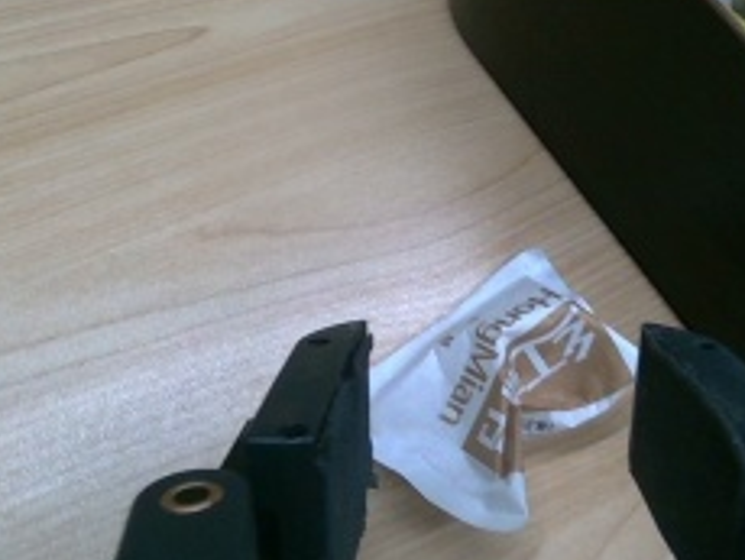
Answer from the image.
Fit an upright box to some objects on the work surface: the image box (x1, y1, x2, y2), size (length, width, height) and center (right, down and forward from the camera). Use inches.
white brown tea packet: [369, 249, 635, 531], [2.3, 1.6, 0.7], [1.1, 0.8, 5.7] in

